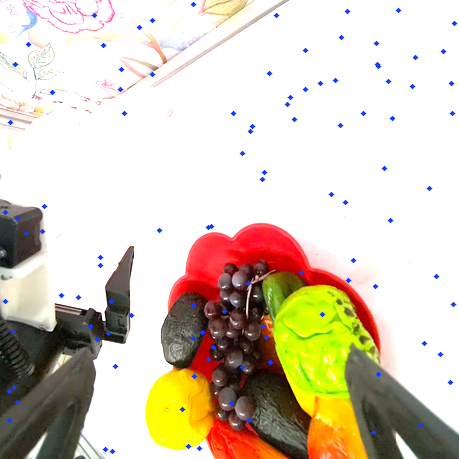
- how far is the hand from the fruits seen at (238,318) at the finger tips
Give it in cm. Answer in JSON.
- {"answer_cm": 17.3}
